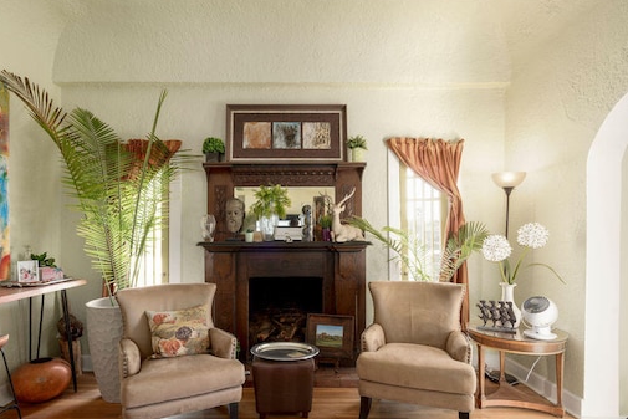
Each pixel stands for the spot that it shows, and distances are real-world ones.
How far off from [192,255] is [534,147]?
12.5 feet

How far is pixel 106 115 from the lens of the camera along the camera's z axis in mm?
4256

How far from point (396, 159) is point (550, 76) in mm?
1607

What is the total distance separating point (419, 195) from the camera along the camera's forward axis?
4.50 meters

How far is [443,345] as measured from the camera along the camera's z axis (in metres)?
3.26

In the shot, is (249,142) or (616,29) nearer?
(616,29)

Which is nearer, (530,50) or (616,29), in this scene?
(616,29)

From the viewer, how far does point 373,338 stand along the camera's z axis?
314 centimetres

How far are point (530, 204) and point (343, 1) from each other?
2820 mm

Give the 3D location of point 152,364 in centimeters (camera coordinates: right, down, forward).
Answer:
(-120, 116, 269)

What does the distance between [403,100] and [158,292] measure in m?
3.34

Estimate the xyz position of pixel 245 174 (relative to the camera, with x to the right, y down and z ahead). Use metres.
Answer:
(-0.78, -0.39, 4.27)

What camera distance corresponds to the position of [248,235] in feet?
13.4

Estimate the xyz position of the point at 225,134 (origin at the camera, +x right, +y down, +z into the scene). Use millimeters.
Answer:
(-1019, -849, 4339)

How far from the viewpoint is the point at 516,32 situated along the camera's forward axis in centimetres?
410

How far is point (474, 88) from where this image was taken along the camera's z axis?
4.54m

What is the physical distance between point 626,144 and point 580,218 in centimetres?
67

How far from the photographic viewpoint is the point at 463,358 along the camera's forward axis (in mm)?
2909

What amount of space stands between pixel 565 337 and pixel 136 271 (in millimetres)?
3803

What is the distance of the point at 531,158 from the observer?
13.4ft
